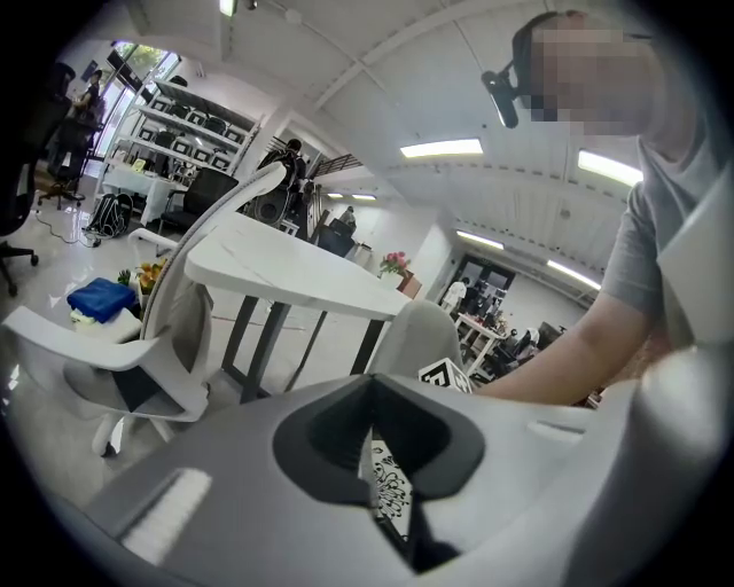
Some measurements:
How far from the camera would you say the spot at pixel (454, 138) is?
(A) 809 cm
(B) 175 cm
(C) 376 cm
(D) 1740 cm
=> B
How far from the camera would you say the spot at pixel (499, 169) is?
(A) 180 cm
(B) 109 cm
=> A
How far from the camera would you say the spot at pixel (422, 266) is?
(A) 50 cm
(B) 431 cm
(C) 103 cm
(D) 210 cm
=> B
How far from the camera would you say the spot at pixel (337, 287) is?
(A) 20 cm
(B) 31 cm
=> B
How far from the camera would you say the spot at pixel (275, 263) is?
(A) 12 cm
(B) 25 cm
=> B
